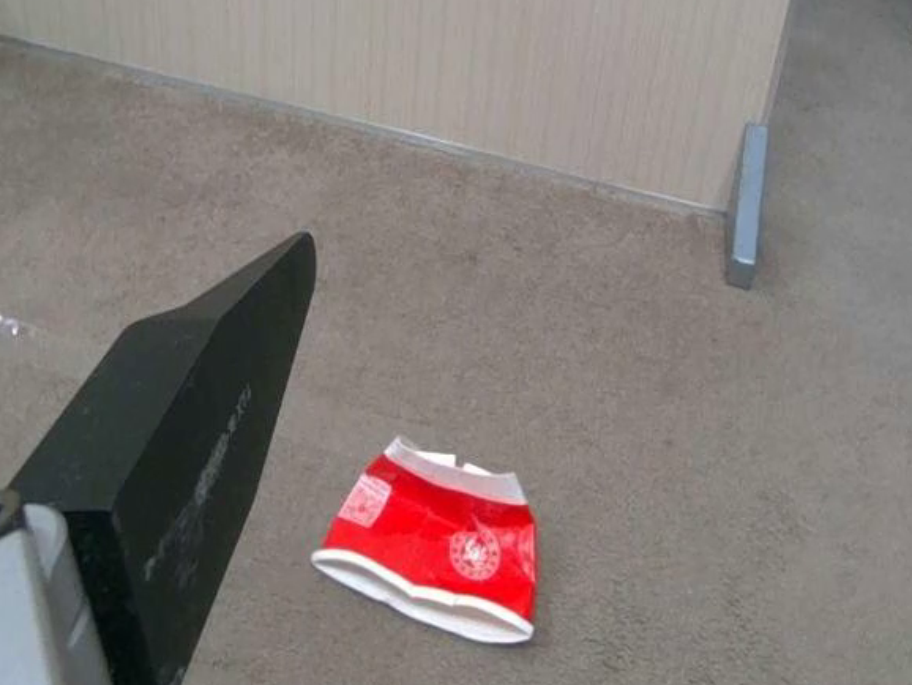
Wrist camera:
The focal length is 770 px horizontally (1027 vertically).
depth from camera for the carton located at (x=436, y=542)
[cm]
~58.1 cm
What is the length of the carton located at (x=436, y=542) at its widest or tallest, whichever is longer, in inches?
~6.1 in
